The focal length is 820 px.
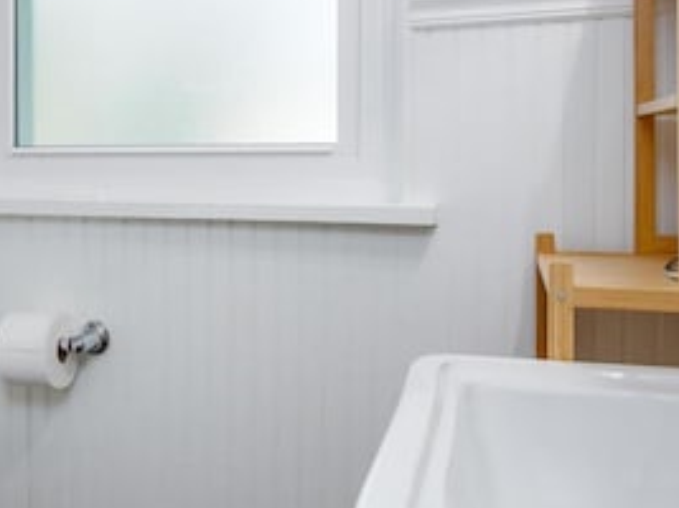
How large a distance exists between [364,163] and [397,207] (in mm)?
130

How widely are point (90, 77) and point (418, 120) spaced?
66cm

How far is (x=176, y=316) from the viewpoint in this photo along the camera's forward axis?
4.67 ft

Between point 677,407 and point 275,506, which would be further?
point 275,506

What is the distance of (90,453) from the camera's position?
1.48 meters

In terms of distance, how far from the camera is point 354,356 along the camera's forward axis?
4.49 feet

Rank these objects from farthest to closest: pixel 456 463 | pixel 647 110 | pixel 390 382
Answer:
pixel 390 382, pixel 647 110, pixel 456 463

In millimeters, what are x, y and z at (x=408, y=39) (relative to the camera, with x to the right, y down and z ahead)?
(104, -342, 1311)

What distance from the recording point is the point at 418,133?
4.34 feet

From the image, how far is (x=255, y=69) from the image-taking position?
147 cm

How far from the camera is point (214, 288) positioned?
141 cm

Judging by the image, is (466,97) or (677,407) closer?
(677,407)

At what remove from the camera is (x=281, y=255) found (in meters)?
1.38

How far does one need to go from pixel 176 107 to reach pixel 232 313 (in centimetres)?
41

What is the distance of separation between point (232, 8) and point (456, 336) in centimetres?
69

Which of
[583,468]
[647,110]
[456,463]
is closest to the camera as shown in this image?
[456,463]

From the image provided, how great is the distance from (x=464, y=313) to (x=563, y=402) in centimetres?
42

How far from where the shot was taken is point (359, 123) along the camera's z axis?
1402 mm

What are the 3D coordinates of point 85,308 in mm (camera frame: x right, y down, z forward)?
(-466, 102, 1454)

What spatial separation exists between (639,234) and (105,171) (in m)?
0.89

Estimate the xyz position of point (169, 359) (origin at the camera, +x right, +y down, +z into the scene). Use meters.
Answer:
(-0.30, 0.19, 1.43)

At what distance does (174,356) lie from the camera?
4.70 feet

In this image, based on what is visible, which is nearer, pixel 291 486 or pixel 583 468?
pixel 583 468
